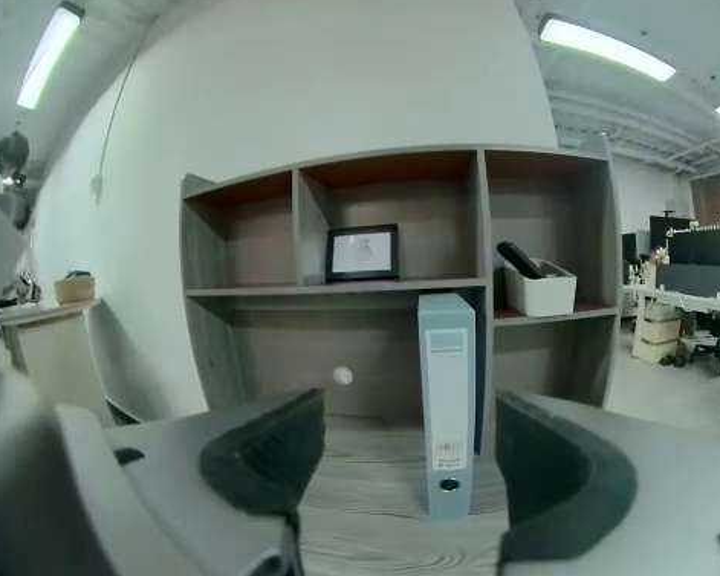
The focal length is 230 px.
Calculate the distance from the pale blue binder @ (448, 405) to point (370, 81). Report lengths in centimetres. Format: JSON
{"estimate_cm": 67.5}

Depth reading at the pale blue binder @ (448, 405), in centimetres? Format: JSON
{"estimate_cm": 22.2}

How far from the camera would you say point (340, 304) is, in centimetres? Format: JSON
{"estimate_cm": 51.0}

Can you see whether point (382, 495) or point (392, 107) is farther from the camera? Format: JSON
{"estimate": "point (392, 107)"}

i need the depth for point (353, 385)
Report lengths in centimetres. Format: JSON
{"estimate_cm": 52.8}

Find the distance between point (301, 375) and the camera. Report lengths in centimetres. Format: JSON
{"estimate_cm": 56.3}

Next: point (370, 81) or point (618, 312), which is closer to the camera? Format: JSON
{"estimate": "point (618, 312)"}

